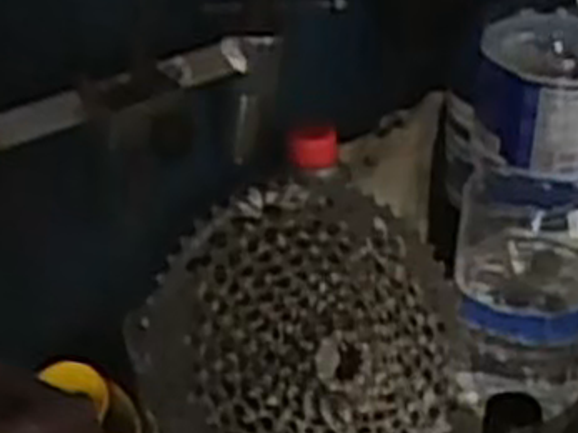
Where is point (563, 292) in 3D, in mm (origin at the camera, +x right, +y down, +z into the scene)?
(176, 49, 815)

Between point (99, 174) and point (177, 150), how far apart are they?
0.05m

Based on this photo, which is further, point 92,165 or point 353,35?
point 353,35

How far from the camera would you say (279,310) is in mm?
688

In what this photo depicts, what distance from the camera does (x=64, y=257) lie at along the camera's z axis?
0.73m

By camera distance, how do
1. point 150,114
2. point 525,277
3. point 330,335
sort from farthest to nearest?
point 525,277
point 330,335
point 150,114

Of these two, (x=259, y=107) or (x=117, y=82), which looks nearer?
(x=117, y=82)

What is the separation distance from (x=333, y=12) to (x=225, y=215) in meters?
0.13

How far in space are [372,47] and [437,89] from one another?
92mm

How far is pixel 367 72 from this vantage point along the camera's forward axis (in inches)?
30.55

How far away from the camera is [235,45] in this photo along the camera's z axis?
680mm

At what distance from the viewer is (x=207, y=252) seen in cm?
69.9

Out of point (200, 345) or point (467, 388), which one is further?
point (467, 388)

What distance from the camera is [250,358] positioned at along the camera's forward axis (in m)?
0.68

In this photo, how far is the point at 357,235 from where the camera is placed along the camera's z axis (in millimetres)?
735

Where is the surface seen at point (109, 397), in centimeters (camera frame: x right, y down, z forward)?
(-9.6, 9.7, 66.2)

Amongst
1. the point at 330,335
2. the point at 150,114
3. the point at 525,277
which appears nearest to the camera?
the point at 150,114

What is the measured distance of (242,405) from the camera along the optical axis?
0.69 meters

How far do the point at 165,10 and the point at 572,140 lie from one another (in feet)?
0.75

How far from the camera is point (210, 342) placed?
68.6cm

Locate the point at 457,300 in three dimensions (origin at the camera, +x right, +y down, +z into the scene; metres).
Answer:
(0.102, 0.051, 0.767)

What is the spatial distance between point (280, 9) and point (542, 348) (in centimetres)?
29.6

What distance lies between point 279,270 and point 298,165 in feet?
0.24
